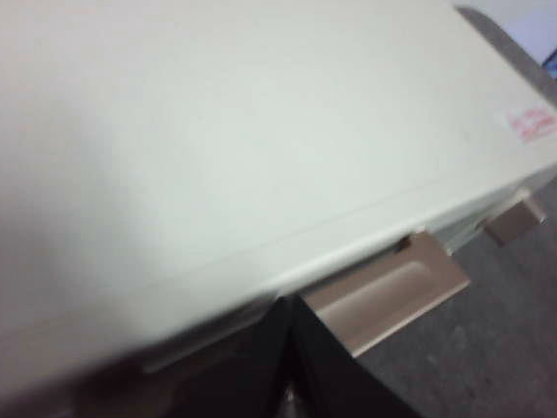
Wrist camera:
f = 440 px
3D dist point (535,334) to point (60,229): 46.5 cm
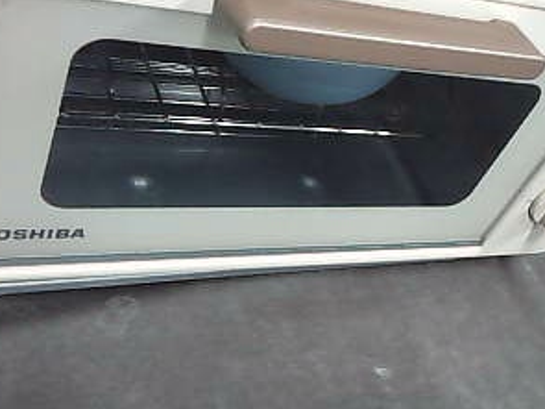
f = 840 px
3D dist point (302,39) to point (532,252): 29.7 cm
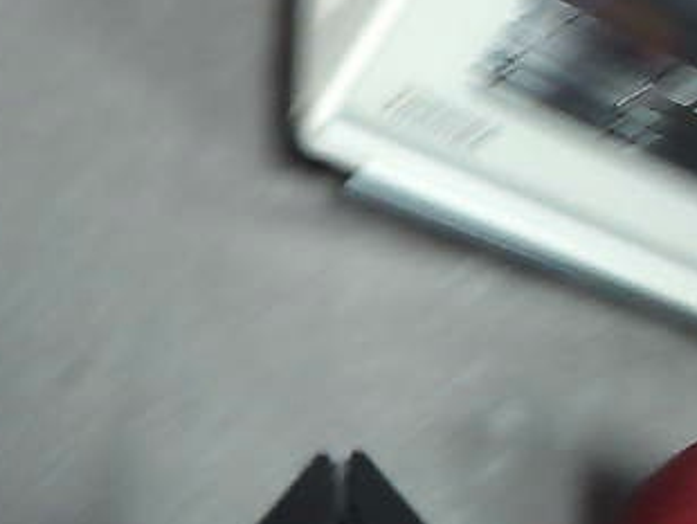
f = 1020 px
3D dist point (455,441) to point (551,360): 7.3 cm
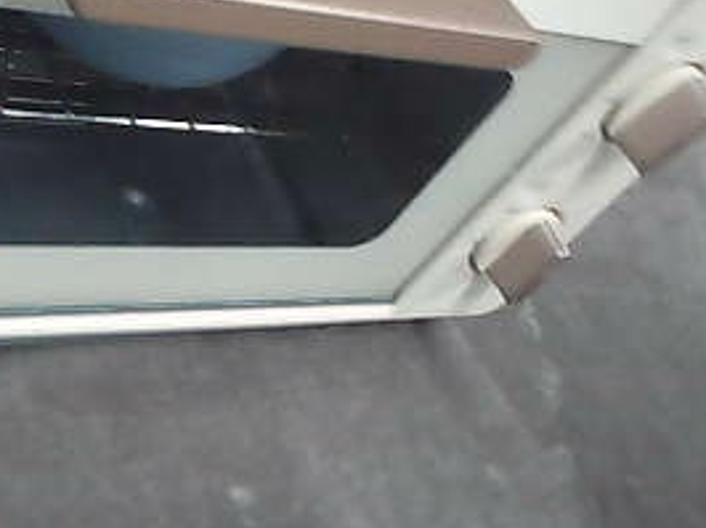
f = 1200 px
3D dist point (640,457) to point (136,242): 29.6 cm
